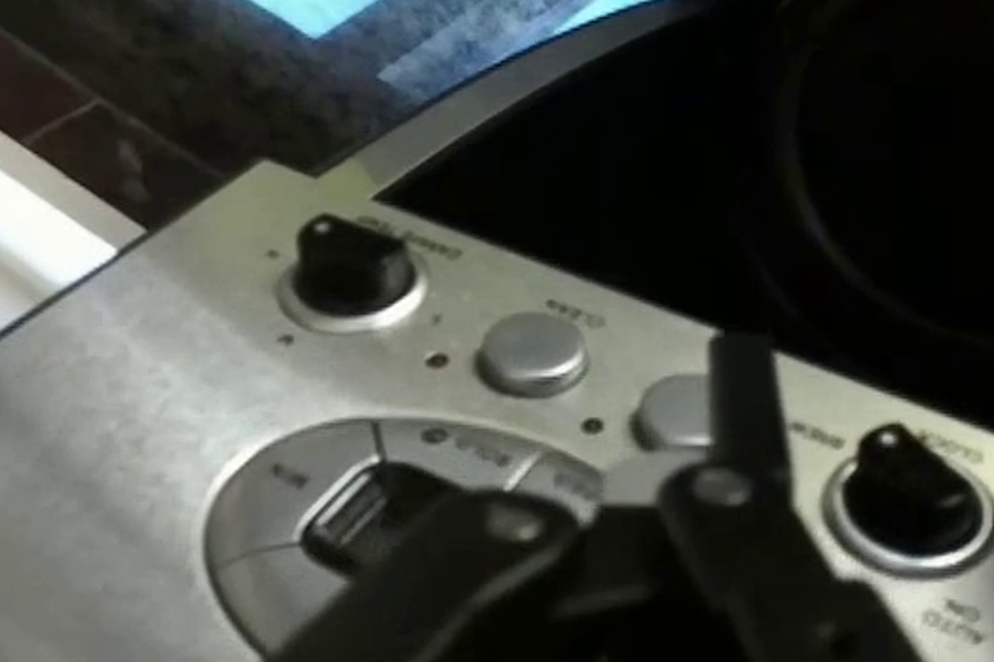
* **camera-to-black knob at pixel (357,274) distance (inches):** 7.7
